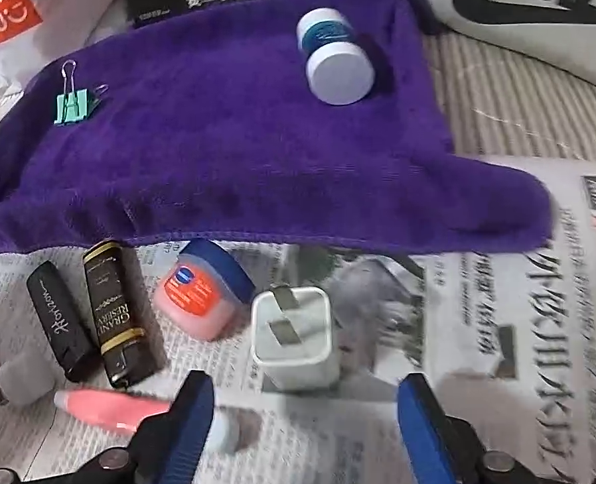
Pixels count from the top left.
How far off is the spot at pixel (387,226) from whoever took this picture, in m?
Roughly 0.160 m.
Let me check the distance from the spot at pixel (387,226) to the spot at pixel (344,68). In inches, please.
Roughly 4.0 in.
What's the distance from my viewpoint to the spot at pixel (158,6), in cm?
Roughly 38.5 cm.
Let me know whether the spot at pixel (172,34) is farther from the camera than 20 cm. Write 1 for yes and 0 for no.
1
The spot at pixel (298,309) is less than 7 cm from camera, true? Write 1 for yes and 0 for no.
0
